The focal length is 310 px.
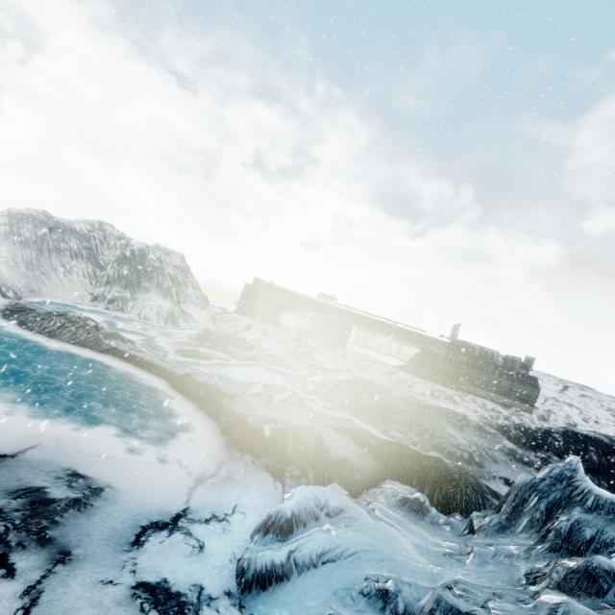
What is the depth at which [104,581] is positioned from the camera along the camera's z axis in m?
4.15

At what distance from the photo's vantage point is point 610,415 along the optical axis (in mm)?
38312

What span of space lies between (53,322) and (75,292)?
31.6ft

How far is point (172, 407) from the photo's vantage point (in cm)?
1062

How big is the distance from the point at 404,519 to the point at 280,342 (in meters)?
23.5

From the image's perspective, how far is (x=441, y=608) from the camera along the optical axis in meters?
3.98

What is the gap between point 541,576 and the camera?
4.35 meters

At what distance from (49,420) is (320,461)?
7.25 m

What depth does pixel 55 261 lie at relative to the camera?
21609 mm

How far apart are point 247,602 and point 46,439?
5744mm

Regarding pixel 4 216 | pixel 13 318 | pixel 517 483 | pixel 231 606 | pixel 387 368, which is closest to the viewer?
pixel 231 606

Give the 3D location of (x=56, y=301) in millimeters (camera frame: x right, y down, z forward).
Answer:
(-15756, -392, 19281)

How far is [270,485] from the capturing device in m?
7.64

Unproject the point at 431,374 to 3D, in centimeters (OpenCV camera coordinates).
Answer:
(1270, 682, 3139)

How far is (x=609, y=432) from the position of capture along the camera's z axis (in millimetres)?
31594

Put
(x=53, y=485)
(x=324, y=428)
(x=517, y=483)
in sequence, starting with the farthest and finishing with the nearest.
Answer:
(x=324, y=428)
(x=517, y=483)
(x=53, y=485)

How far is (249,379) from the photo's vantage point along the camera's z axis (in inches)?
672

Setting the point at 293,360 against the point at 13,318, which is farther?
the point at 293,360

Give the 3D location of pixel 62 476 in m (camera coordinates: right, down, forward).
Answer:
(-4.73, 3.26, 5.95)

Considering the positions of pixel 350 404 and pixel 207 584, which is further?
pixel 350 404

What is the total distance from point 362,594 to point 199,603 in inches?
93.9

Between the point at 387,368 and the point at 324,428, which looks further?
the point at 387,368

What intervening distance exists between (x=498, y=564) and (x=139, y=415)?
9.58 metres
